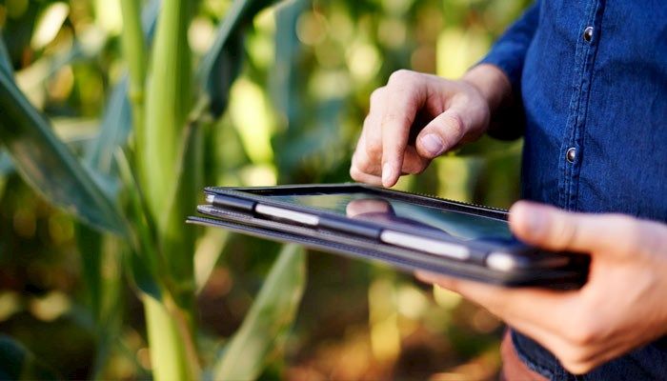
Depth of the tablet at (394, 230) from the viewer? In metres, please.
Around 0.654 metres.
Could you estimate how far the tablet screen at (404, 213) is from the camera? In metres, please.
It's roughly 0.752 metres from the lens.
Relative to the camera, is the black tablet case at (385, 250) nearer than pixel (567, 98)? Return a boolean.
True
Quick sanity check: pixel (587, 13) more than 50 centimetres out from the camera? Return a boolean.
True
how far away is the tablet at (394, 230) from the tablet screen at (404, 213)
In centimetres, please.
I get 9.9 centimetres.
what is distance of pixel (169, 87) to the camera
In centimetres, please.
About 100.4 centimetres from the camera.
